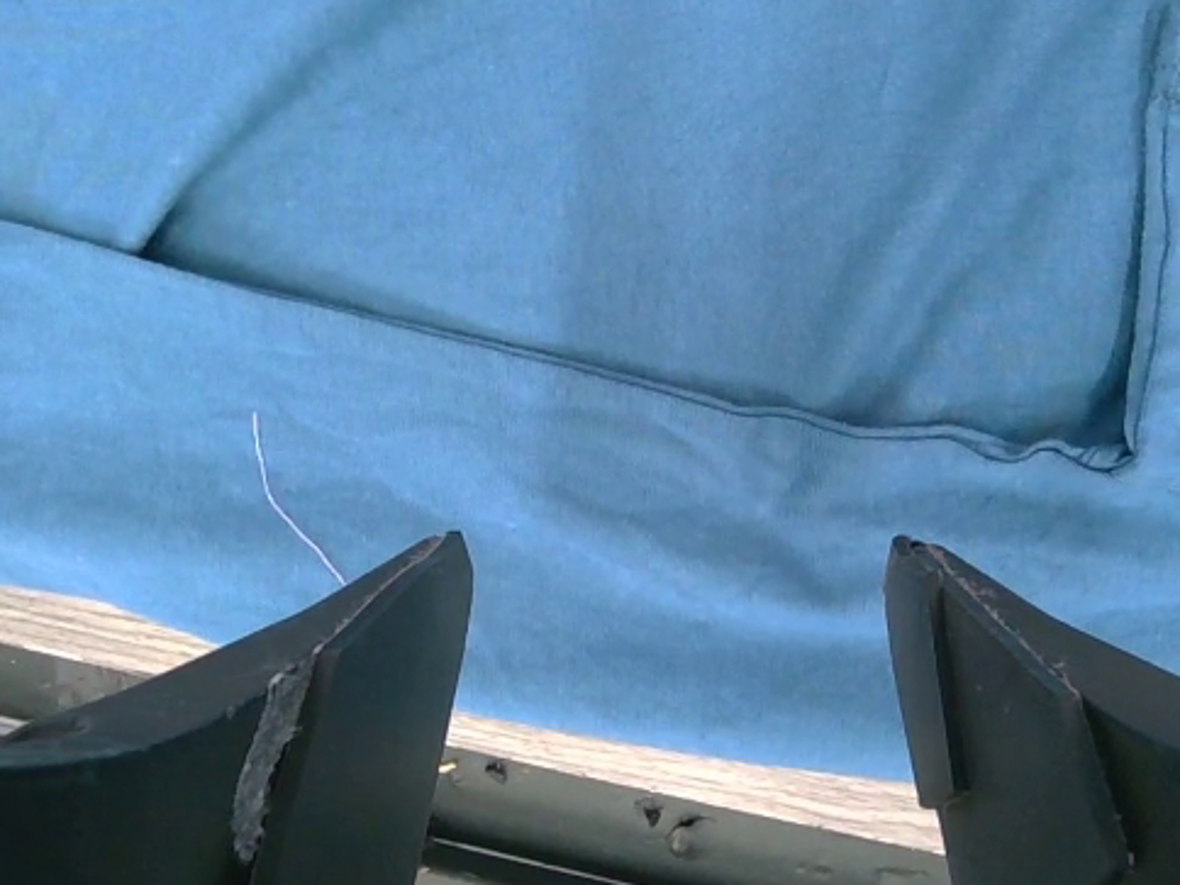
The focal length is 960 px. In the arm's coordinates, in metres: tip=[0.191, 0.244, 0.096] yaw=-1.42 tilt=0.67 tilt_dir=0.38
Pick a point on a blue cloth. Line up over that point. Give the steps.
Blue cloth: pixel (683, 237)
Where the gripper would land: (743, 457)
Offset right in the picture: about -0.014 m
Offset up in the picture: about 0.051 m
Picture right, in the arm's axes = (cos(yaw), sin(yaw)) = (cos(-1.42), sin(-1.42)) = (0.150, -0.989)
Picture up, in the arm's axes = (-sin(yaw), cos(yaw)) = (0.989, 0.150)
Move = offset right * picture right + offset up * picture up = -0.014 * (0.150, -0.989) + 0.051 * (0.989, 0.150) = (0.048, 0.021) m
New position = tip + move = (0.191, 0.244) + (0.048, 0.021) = (0.239, 0.265) m
Length of the move = sqrt(0.048^2 + 0.021^2) = 0.052 m
Already lined up (within 0.02 m)? 0.052 >= 0.02, so no
